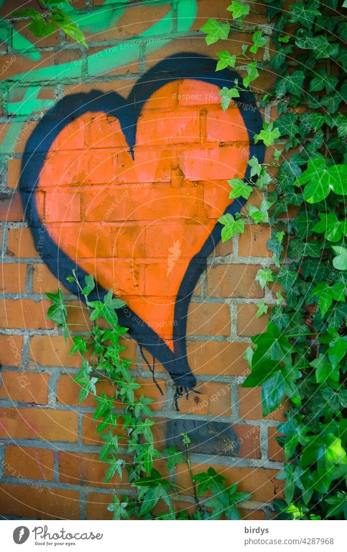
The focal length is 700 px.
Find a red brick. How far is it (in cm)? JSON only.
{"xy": [243, 479], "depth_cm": 157.4}
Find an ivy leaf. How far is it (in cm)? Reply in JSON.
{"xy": [272, 393], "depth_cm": 141.2}
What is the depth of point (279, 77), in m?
1.527
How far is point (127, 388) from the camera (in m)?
1.599
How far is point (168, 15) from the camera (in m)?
1.587
